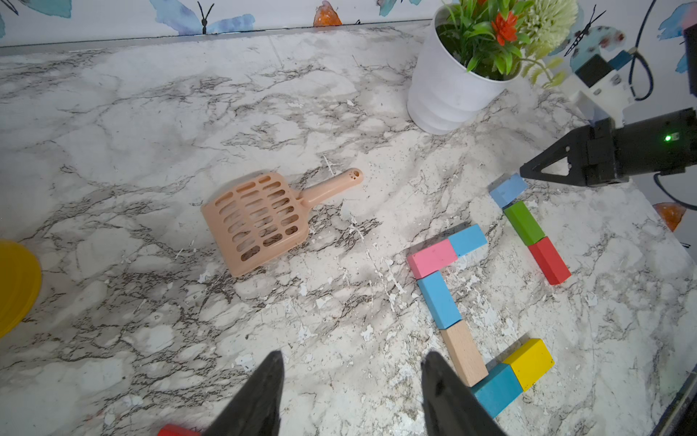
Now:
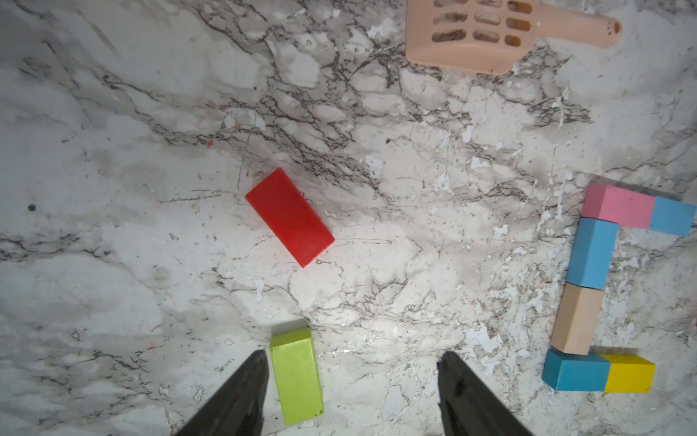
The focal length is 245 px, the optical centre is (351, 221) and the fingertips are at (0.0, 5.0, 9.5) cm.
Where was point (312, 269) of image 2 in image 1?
out of view
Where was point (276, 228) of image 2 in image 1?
out of view
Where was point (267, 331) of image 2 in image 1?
out of view
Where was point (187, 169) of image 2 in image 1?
out of view
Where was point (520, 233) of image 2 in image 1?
[382, 323]
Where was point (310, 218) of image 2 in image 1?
out of view
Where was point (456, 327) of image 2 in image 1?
[381, 433]
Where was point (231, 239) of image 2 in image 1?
out of view
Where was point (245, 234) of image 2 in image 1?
out of view
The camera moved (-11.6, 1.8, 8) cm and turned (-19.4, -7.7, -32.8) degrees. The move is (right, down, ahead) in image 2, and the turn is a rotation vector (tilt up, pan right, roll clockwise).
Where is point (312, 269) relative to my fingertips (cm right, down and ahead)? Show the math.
Match in image 1: out of view, so can't triangulate
Estimated depth ≈ 19.0 cm
Right of the camera ≈ -3.0 cm
Down from the camera ≈ 3.4 cm
Offset = (right, down, depth) - fingertips = (-3.0, 3.4, 19.0) - (0.0, 5.0, 9.5) = (-3.0, -1.6, 9.5) cm
Between the fingers? no
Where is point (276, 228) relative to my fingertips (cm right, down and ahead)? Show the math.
Match in image 1: out of view, so can't triangulate
Estimated depth ≈ 16.5 cm
Right of the camera = (x - centre x) × depth / focal length = (276 - 351) × 16.5 / 245 = -5.1 cm
Down from the camera = (y - centre y) × depth / focal length = (228 - 221) × 16.5 / 245 = 0.5 cm
Offset = (right, down, depth) - fingertips = (-5.1, 0.5, 16.5) - (0.0, 5.0, 9.5) = (-5.1, -4.5, 7.0) cm
Between the fingers? no
